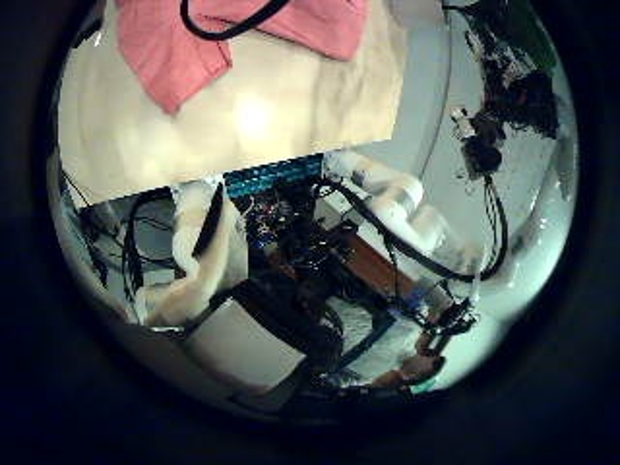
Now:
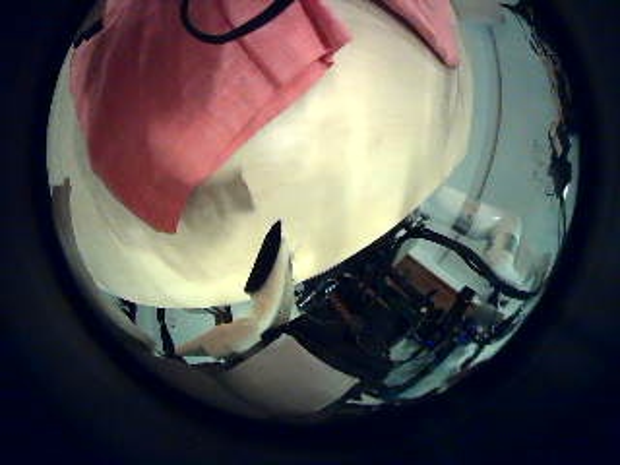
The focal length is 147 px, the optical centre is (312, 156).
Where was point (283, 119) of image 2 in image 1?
[216, 82]
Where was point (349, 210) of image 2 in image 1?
[245, 127]
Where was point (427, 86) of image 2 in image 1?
[305, 72]
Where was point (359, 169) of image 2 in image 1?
[248, 107]
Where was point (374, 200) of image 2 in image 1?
[262, 128]
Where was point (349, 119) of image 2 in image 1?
[242, 84]
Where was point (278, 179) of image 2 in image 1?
[212, 102]
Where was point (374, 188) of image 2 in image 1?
[260, 120]
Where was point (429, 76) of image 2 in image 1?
[309, 66]
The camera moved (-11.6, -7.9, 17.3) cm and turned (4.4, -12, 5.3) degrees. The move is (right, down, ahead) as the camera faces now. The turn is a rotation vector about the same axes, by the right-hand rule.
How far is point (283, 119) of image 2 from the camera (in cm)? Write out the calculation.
Match in image 1: (216, 82)
Lens distortion: too large to triangulate
Depth by eye ≈ 8.3 cm
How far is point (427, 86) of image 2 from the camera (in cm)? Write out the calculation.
Match in image 1: (305, 72)
Lens distortion: too large to triangulate
Depth by eye ≈ 14.7 cm
